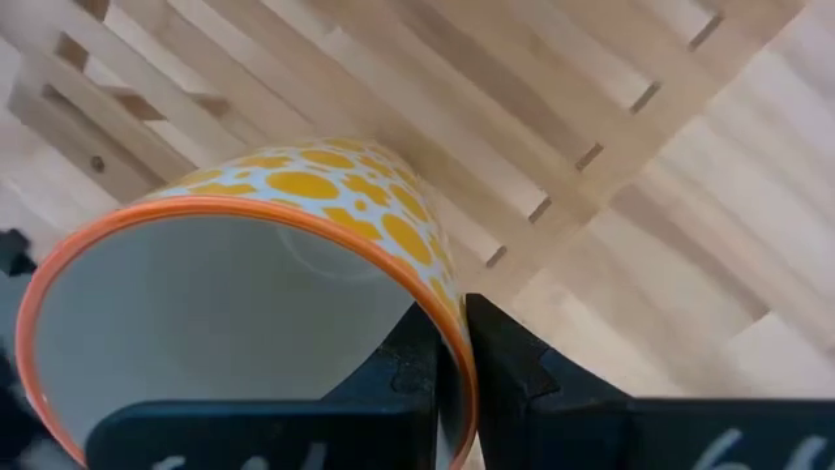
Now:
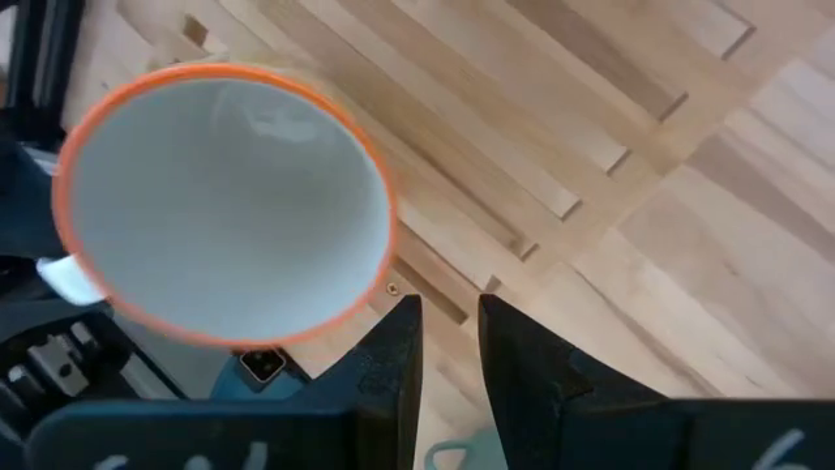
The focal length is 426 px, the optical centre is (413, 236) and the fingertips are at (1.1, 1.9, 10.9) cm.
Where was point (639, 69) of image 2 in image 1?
[557, 119]
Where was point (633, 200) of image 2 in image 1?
[557, 249]
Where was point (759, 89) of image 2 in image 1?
[666, 143]
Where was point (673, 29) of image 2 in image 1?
[586, 82]
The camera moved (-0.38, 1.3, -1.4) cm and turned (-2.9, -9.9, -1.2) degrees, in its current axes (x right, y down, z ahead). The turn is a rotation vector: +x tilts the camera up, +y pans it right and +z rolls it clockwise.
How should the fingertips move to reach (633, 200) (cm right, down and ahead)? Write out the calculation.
Match in image 1: (557, 249)
Lens distortion: small
Corrected for the turn = (557, 249) rotated by (2.9, 9.9, 1.2) degrees = (645, 232)
Shift in y = 232 - 200 = 32 px
Pixels from centre = 232 - 236 = -4 px
Depth = (focal length * move down - pixels from centre * move ahead) / shift = (426 * 1.3 - (-4) * (-1.4)) / 32 = (553.8 - 5.6) / 32 = 548.2 / 32 = 17.1 cm
Right of the camera = (x - centre x) * depth / focal length = (633 - 413) * 17.1 / 426 = 8.8 cm
Down from the camera = (y - centre y) * depth / focal length = (200 - 236) * 17.1 / 426 = -1.4 cm
From the fingertips = (right, down, depth) - fingertips = (8.8, -1.4, 17.1) - (1.1, 1.9, 10.9) = (7.7, -3.3, 6.2) cm
If I closed now, would that point be between the fingertips? no
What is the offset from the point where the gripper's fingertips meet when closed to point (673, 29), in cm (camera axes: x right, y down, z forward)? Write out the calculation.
Match in image 1: (586, 82)
Lens distortion: small, but the point shifts too little to triangulate reliably
Depth by eye ≈ 15.5 cm
Right of the camera ≈ 9.6 cm
Down from the camera ≈ -7.6 cm
From the fingertips = (right, down, depth) - fingertips = (9.6, -7.6, 15.5) - (1.1, 1.9, 10.9) = (8.5, -9.5, 4.6) cm
If I closed now, would that point be between the fingertips? no
